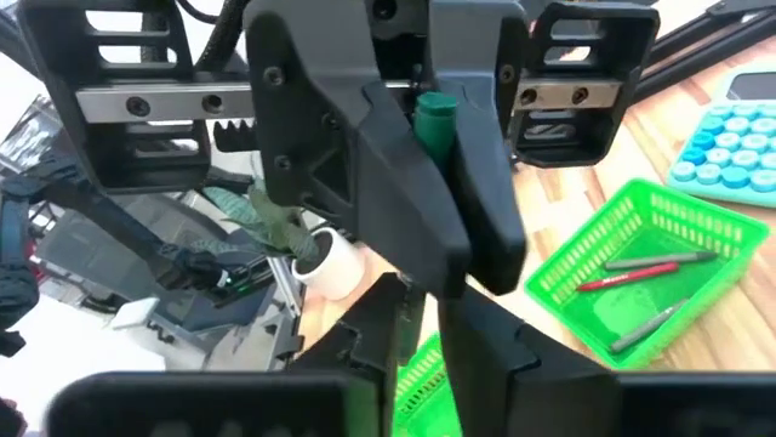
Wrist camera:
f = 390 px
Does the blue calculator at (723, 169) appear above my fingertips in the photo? Yes.
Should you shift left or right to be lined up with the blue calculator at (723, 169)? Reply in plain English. The blue calculator lies to the gripper's right.
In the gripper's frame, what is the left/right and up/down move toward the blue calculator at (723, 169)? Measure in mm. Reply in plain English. The sideways and vertical offset from the gripper's axis to the blue calculator at (723, 169) is 304 millimetres right and 26 millimetres down.
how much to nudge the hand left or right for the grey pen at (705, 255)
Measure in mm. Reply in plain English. The arm's lateral step to align the jaws with the grey pen at (705, 255) is 271 millimetres right.
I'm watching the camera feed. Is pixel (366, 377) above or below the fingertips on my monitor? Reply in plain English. Pixel (366, 377) appears below the fingertips in the image.
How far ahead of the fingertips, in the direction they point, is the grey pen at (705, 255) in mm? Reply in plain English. The approach depth from the fingertips to the grey pen at (705, 255) is about 213 millimetres.
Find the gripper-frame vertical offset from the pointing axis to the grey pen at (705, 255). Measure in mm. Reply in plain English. The up/down move of the end effector in its own frame that lines it up with the grey pen at (705, 255) is 92 millimetres down.
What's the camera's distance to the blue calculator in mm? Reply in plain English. Looking through the camera, the blue calculator is about 360 millimetres away.
